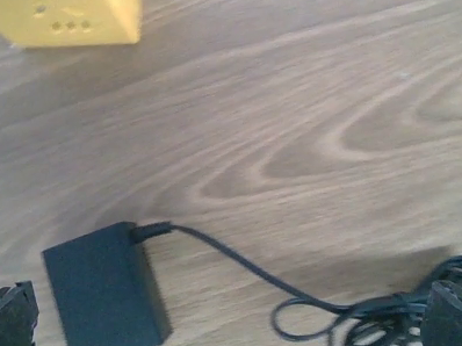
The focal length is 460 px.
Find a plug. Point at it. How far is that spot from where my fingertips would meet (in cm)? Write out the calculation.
Where the fingertips would meet: pixel (227, 313), depth ≈ 9.5 cm
Plug: pixel (102, 281), depth ≈ 16.8 cm
Ahead = object depth − fingertip depth = 16.8 − 9.5 = 7.3 cm
Right of the fingertips ≈ -4.5 cm
Down from the fingertips ≈ 1.5 cm
Distance = √(ahead² + right² + down²) = √(7.3² + (-4.5)² + 1.5²) = 8.7 cm
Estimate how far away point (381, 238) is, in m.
0.190
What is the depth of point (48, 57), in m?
0.215
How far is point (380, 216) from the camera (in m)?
0.192
